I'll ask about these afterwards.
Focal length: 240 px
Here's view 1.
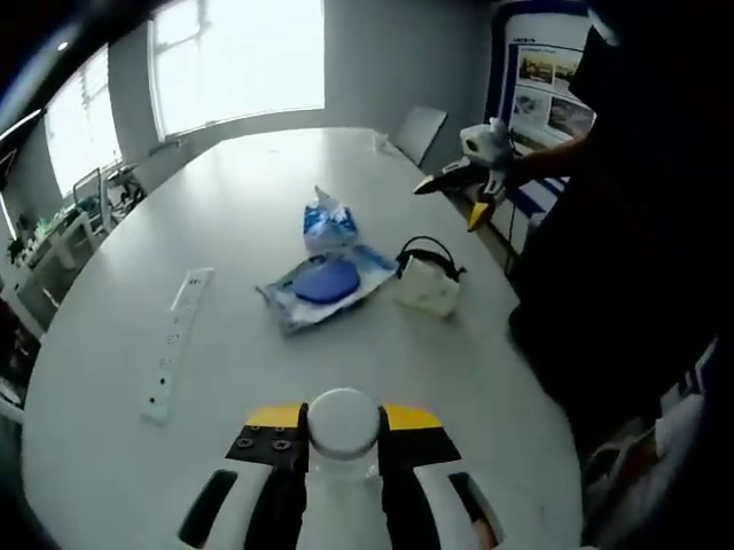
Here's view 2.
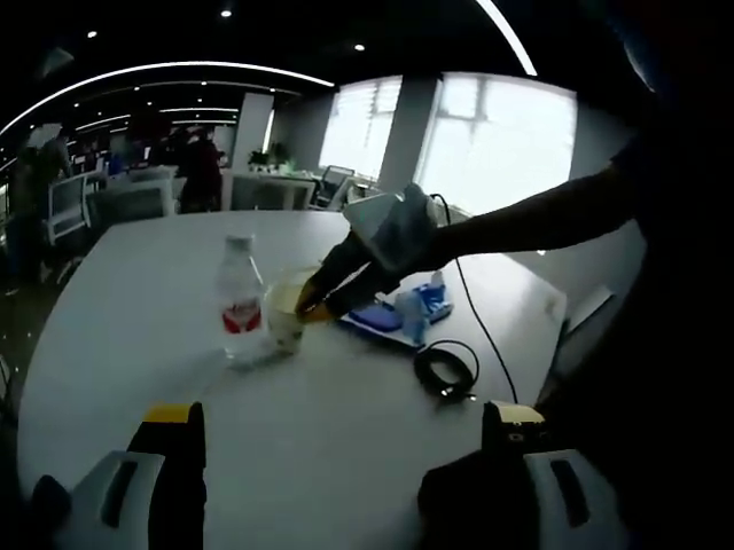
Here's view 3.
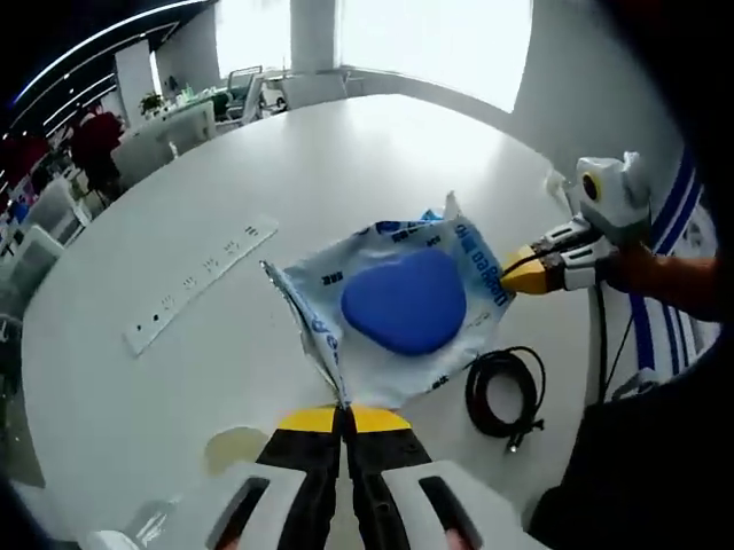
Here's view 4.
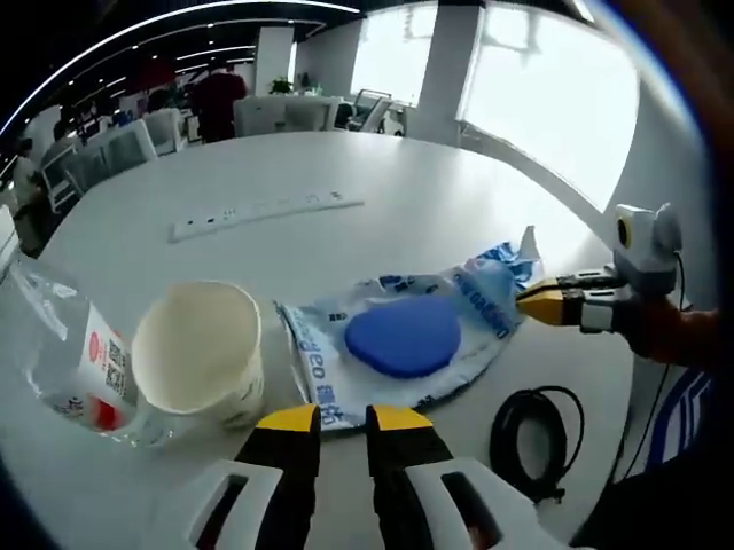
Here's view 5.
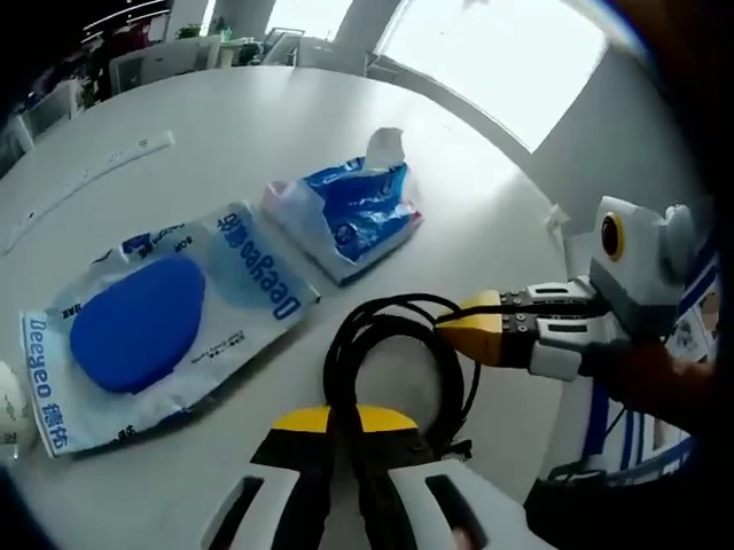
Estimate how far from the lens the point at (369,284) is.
7.2 in

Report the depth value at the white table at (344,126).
12.5 in

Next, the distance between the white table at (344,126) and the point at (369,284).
11.3 in

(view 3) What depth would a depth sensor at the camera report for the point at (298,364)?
9.8 in

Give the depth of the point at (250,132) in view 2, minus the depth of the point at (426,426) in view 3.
156.4 in

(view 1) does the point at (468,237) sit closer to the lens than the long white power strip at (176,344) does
no

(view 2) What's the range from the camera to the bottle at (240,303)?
9.7 in

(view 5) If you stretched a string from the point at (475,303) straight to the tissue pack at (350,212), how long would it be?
4.3 in

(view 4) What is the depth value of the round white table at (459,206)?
16.1 in

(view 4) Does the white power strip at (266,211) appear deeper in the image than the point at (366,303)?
yes

